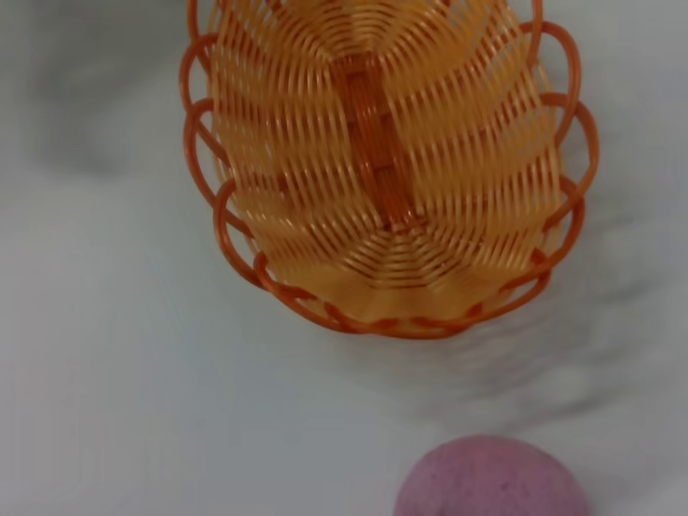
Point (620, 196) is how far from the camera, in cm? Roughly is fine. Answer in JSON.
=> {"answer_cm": 24}
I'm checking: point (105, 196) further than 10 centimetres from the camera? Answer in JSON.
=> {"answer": true}
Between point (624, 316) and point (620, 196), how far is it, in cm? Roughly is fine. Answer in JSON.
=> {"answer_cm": 5}
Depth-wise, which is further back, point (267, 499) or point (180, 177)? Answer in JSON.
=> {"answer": "point (180, 177)"}
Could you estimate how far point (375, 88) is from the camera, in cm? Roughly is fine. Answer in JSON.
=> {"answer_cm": 25}
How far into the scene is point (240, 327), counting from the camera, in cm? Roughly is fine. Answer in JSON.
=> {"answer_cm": 23}
